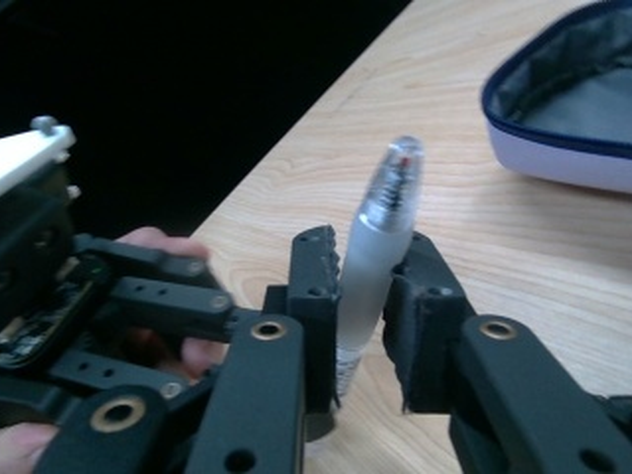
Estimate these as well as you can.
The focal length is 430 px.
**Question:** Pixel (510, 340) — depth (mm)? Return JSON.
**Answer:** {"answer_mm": 67}

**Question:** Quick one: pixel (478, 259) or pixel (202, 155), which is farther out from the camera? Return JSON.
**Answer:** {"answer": "pixel (202, 155)"}

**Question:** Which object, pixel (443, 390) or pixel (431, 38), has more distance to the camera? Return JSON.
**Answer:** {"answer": "pixel (431, 38)"}

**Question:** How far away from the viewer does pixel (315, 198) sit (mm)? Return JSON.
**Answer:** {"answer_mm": 344}

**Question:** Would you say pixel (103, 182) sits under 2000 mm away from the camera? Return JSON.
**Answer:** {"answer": true}

